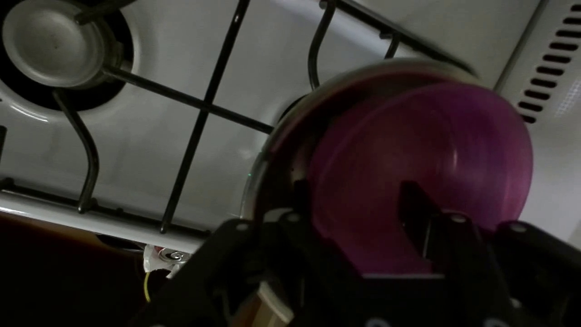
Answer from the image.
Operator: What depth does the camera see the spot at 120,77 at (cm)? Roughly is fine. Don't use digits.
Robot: twenty-two centimetres
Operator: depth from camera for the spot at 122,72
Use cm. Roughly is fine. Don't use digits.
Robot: twenty-two centimetres
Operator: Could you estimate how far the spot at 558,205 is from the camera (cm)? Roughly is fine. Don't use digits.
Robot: twenty-seven centimetres
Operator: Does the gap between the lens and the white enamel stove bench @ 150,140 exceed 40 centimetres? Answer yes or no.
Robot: no
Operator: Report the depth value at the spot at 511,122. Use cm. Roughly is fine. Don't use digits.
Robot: sixteen centimetres
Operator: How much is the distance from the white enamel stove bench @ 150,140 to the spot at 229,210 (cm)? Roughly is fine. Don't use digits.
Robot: ten centimetres
